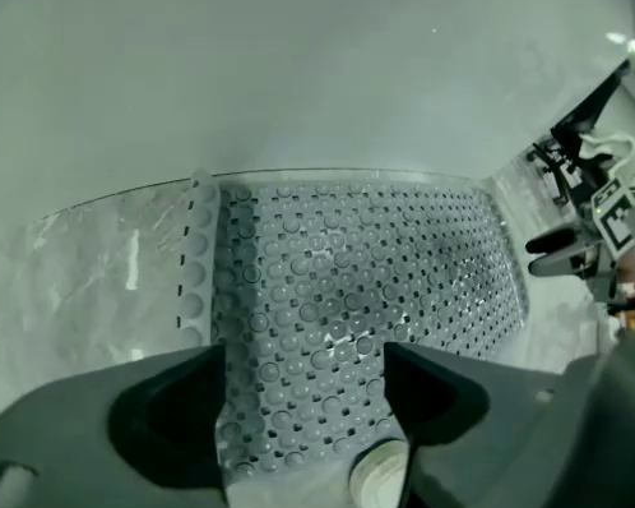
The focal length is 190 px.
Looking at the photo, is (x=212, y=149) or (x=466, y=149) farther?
(x=466, y=149)

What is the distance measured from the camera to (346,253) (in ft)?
0.802

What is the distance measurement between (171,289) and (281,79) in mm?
257

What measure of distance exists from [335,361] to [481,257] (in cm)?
35.1

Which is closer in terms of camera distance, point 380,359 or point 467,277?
point 380,359

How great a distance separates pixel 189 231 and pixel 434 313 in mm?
322

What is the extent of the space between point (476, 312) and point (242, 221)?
396mm

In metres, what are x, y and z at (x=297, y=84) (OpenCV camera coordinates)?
(-0.020, -0.182, 0.168)

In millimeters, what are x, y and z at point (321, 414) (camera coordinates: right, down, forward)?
(6, 175, 174)

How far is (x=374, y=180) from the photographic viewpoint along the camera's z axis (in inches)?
12.16

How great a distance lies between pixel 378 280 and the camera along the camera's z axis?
0.799 ft

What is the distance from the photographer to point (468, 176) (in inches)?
16.44

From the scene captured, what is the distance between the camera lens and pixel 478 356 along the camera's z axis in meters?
0.247

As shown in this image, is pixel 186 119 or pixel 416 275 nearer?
pixel 186 119

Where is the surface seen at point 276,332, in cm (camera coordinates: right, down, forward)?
(-4.4, 8.3, 19.2)

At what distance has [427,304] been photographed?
25.2 cm

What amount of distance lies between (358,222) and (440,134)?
0.753ft

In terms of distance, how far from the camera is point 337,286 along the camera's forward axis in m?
0.227

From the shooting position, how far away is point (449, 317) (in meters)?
0.255

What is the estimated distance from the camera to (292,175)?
271 mm

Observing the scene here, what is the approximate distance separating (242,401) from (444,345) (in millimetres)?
273
